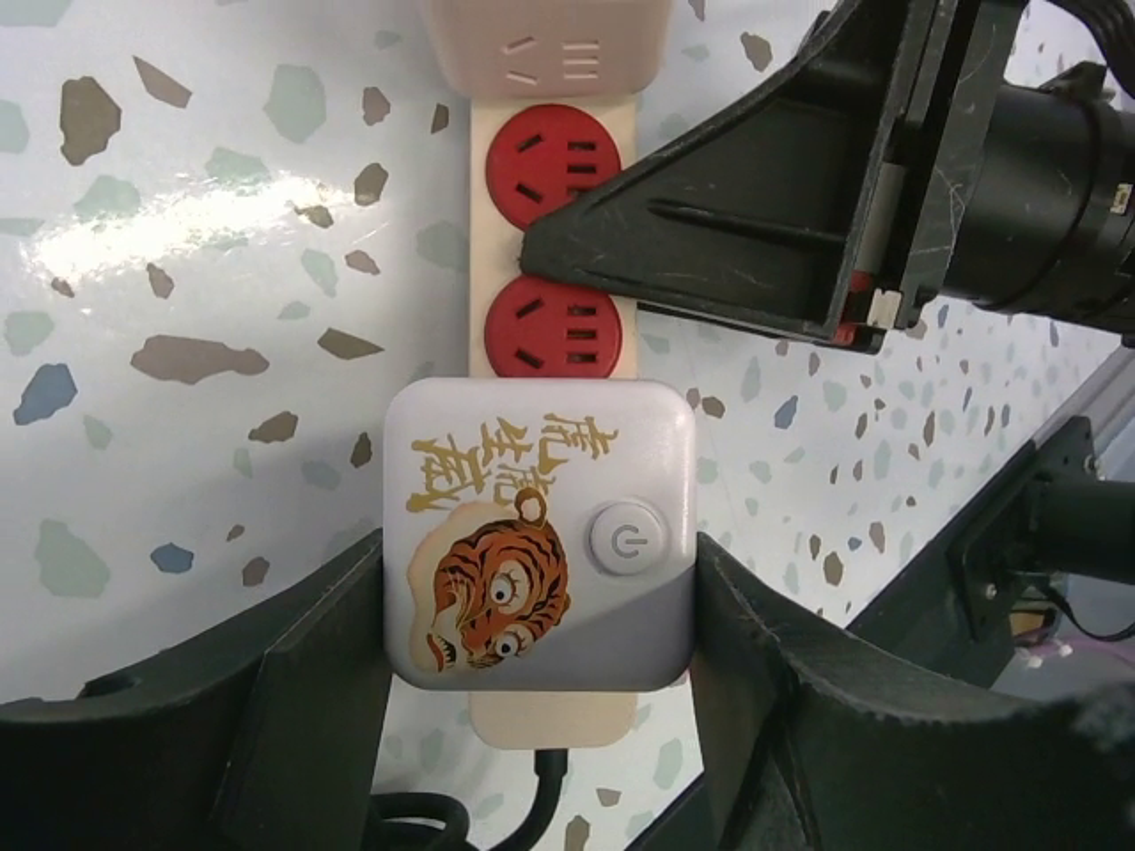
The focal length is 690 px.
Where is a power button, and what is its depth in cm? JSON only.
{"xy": [628, 532], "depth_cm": 11.9}
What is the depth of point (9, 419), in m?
0.157
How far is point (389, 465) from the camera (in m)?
0.121
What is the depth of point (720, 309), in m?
0.173
